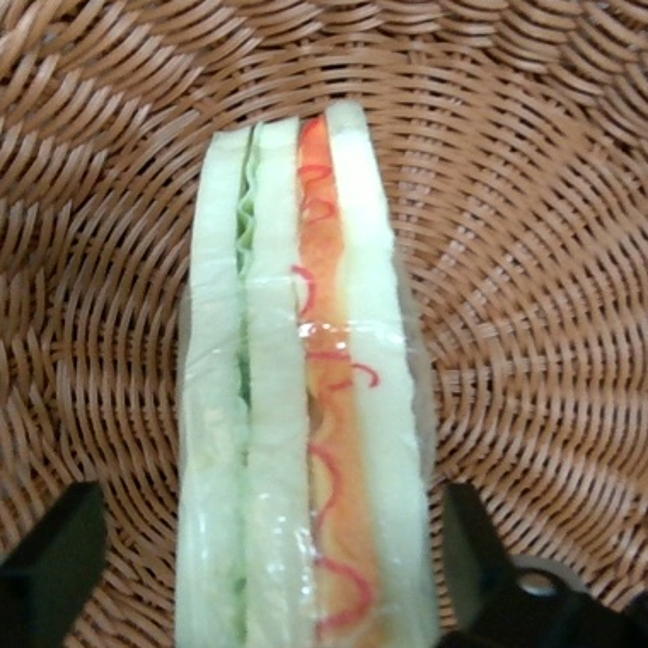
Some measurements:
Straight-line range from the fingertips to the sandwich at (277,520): 0.040 metres.
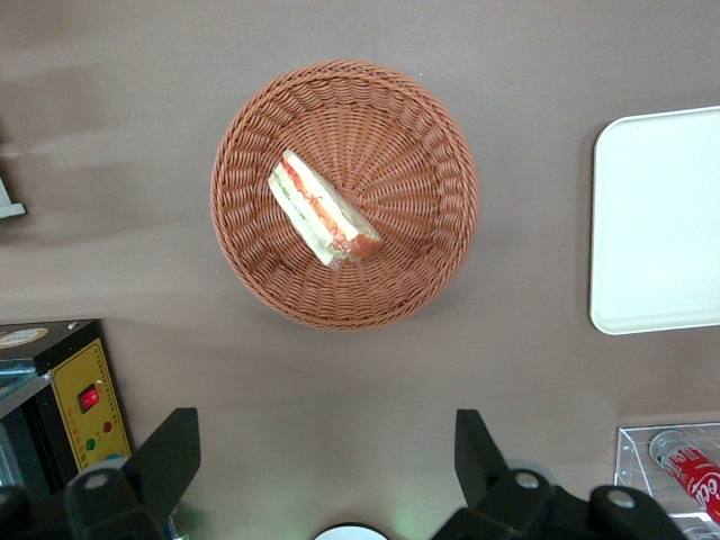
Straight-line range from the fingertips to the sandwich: 0.297 metres.
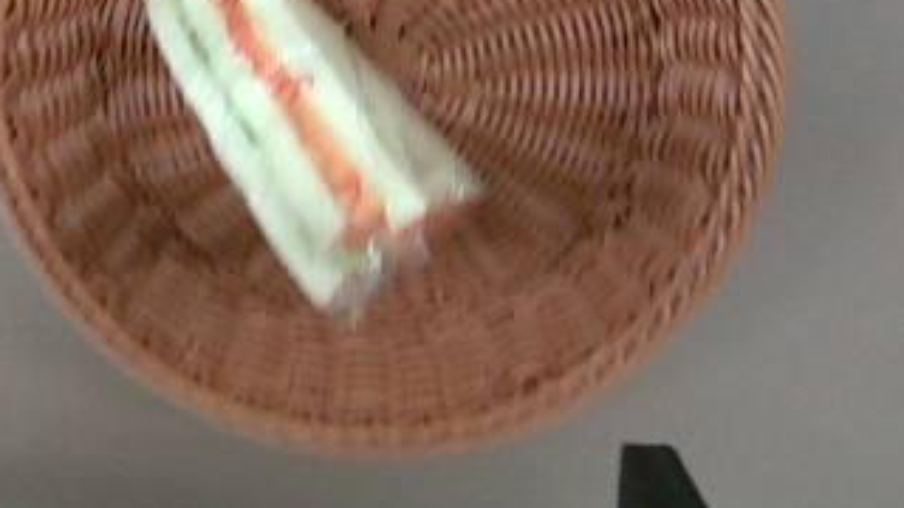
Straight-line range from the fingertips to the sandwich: 0.195 metres.
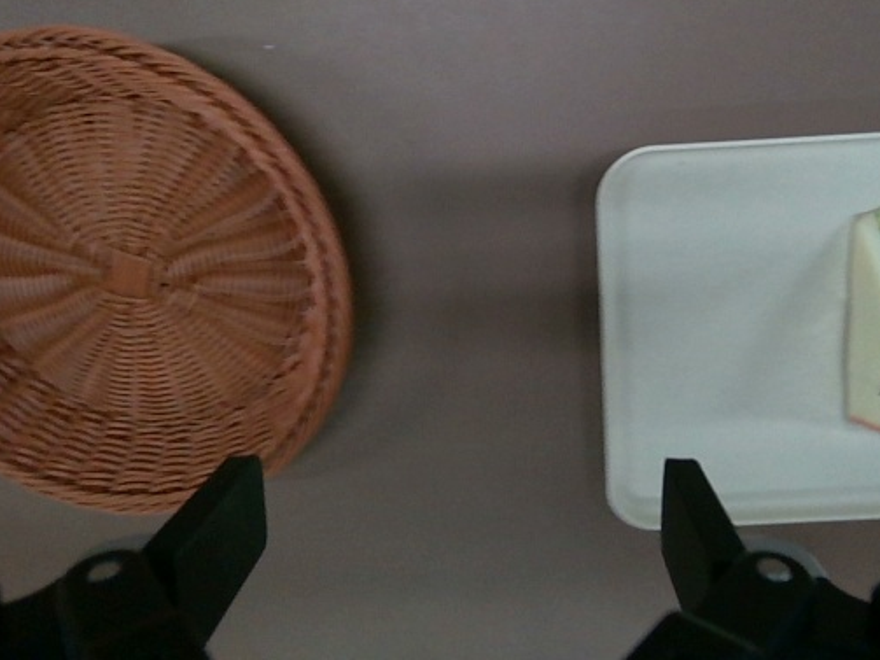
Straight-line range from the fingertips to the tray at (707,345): 0.310 metres.
